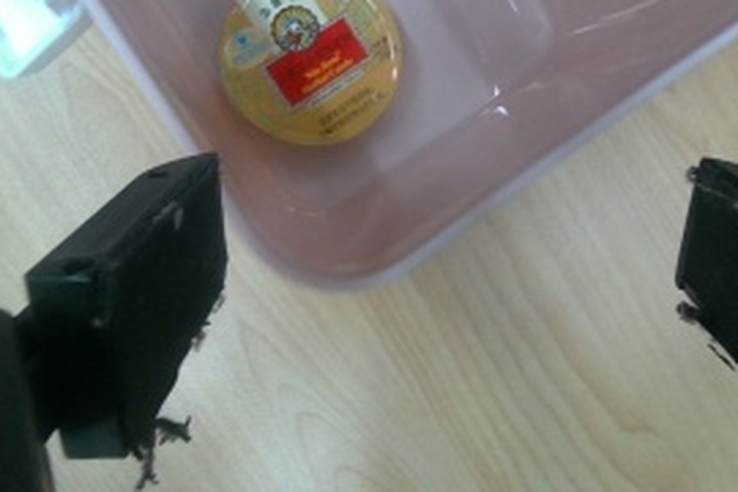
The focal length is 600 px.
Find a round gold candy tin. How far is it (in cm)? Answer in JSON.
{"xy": [310, 39], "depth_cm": 22.5}
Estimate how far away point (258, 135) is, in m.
0.243
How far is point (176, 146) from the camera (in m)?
0.245
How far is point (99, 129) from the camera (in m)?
0.239
